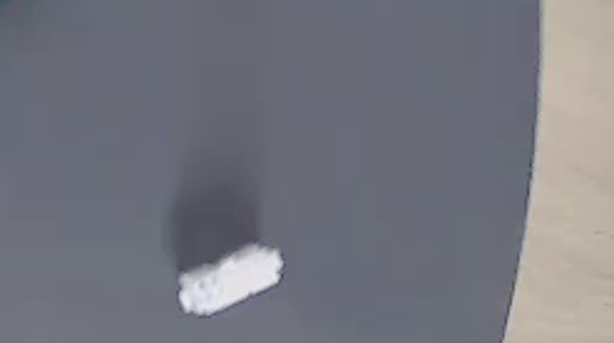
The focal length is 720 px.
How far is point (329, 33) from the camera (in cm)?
24.0
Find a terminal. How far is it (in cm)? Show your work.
Location: (232, 279)
Edge pixels: (179, 302), (281, 257)
Size in the image = √((281 - 179)² + (302 - 257)²) = 111 px
Actual size ≈ 3.5 cm
Distance from the camera = focal length · actual size / size in the image = 720 · 3.5 / 111 = 22.7 cm
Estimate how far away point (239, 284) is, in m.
0.216
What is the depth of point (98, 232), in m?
0.210
